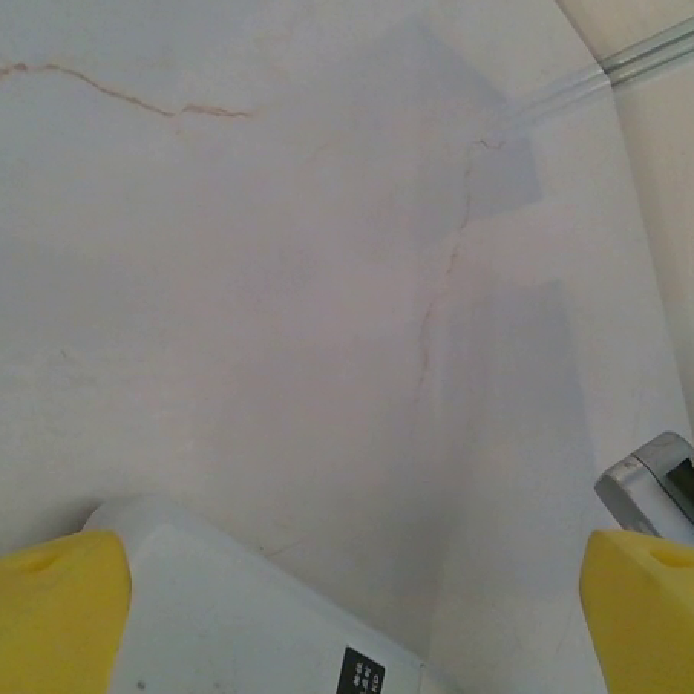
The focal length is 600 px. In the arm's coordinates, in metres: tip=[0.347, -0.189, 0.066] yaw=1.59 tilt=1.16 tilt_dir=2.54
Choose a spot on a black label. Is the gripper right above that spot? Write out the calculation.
Black label: pixel (362, 676)
Going straight down, the gripper lands at: (204, 567)
Offset right in the image ≈ 0.047 m
Offset up in the image ≈ -0.023 m
Image right, in the arm's axes = (cos(yaw), sin(yaw)) = (cos(1.59), sin(1.59)) = (-0.019, 1.000)
Image up, in the arm's axes = (-sin(yaw), cos(yaw)) = (-1.000, -0.019)
Move = offset right * image right + offset up * image up = 0.047 * (-0.019, 1.000) + (-0.023) * (-1.000, -0.019) = (0.022, 0.047) m
New position = tip + move = (0.347, -0.189) + (0.022, 0.047) = (0.369, -0.142) m
Length of the move = sqrt(0.022^2 + 0.047^2) = 0.052 m
Lined up (within 0.02 m)? 0.052 >= 0.02, so no
